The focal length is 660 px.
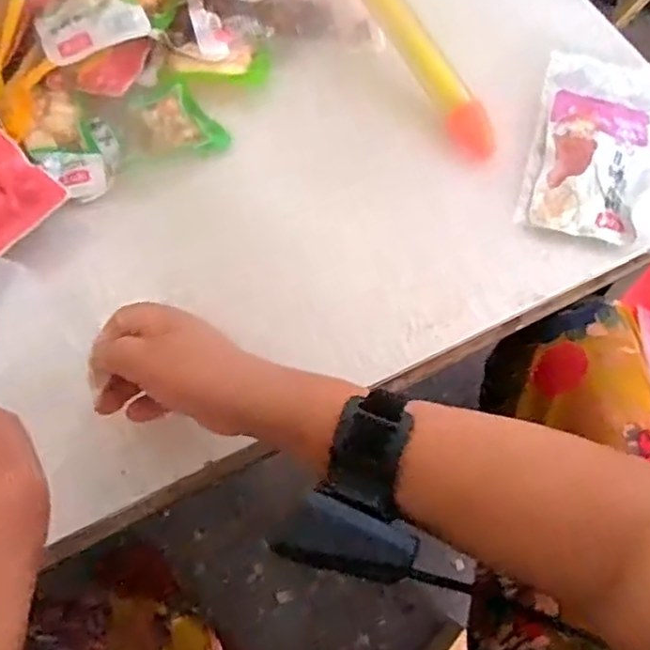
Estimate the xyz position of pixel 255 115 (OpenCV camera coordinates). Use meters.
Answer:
(-0.055, -0.176, 0.549)

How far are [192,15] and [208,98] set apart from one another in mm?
70

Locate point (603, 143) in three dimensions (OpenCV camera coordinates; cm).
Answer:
(22.5, -14.8, 50.9)

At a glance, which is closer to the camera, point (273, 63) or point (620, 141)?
point (620, 141)

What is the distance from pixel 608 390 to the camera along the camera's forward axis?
1.539 ft

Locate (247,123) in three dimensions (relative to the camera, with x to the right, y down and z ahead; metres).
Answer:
(-0.061, -0.167, 0.542)

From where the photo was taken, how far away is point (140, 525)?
815 mm

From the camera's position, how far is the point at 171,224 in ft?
1.670

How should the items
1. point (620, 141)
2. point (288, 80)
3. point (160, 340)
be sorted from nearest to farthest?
point (160, 340), point (620, 141), point (288, 80)

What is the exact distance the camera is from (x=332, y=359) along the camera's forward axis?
45.8cm

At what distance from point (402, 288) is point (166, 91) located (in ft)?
0.832

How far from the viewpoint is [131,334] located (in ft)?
1.224

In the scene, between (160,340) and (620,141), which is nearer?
(160,340)

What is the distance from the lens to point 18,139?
515 mm

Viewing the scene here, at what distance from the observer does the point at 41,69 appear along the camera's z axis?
21.27 inches

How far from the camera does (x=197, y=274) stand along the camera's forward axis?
49.2 centimetres

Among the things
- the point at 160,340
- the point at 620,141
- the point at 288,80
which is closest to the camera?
the point at 160,340

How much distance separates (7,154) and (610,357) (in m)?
0.469

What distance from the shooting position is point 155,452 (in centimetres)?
43.5

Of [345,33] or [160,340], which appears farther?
[345,33]

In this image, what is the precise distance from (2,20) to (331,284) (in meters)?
0.332

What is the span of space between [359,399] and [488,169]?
0.262 metres

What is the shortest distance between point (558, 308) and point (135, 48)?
0.405 m
